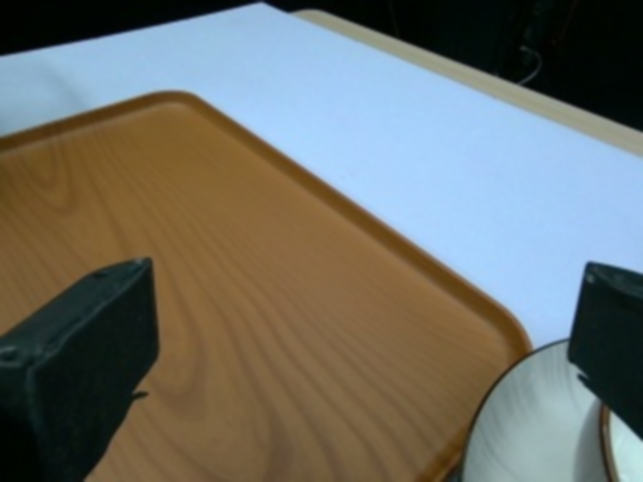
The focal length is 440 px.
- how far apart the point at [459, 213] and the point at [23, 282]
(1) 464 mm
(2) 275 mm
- 2
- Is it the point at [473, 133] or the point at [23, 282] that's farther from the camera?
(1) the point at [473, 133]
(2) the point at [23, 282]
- 1
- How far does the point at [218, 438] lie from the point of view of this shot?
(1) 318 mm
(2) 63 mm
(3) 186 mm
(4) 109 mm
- 3
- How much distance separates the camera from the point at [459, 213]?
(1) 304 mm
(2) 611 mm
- 1
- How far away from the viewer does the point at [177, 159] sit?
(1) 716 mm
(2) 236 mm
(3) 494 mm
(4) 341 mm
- 4
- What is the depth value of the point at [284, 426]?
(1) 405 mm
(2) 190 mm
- 2
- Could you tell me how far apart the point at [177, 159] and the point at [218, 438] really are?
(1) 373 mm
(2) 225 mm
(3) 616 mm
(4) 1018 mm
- 2
